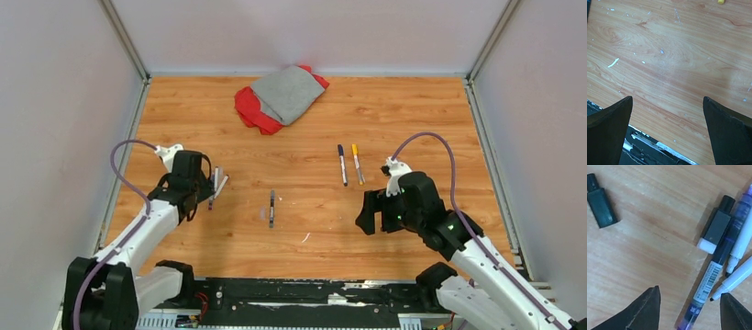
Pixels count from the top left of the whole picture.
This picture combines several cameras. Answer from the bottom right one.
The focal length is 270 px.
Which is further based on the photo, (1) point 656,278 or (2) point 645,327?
(1) point 656,278

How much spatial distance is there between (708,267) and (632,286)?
0.056 m

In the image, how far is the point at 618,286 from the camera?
0.190m

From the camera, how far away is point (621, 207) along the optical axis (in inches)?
7.26

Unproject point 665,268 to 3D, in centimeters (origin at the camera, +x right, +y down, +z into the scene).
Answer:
(-0.2, 1.5, 19.1)

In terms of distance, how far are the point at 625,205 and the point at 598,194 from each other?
0.020 metres

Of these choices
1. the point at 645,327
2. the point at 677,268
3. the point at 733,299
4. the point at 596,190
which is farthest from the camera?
the point at 677,268

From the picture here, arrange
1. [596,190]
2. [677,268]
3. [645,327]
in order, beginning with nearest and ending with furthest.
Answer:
[645,327], [596,190], [677,268]

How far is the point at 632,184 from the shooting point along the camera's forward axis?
18.4 cm

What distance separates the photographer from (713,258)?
186 mm

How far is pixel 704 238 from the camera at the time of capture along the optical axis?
17.9 cm

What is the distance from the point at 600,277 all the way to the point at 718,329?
95 millimetres

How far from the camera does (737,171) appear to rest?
0.188 meters

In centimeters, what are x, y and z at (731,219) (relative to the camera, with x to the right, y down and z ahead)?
(4.2, -1.9, 18.1)

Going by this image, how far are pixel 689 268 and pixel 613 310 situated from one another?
6.2 cm

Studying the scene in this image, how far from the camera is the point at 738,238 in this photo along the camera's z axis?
187 millimetres

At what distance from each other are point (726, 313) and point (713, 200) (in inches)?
3.83

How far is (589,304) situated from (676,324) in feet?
0.208

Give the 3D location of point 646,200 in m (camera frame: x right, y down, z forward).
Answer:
(-0.015, -0.031, 0.185)

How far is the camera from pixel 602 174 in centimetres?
18.2

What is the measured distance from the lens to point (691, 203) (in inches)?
7.39

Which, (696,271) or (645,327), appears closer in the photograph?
(645,327)

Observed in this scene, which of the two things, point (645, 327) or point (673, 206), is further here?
point (673, 206)
